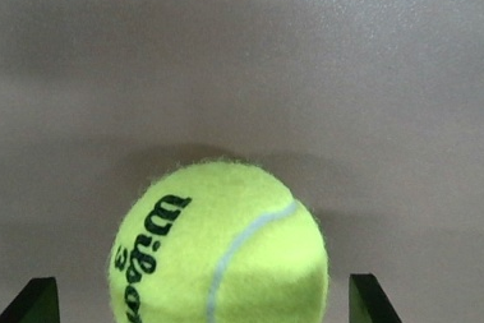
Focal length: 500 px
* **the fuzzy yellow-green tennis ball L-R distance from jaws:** 6 millimeters right.
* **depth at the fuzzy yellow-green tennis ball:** 128 millimeters.
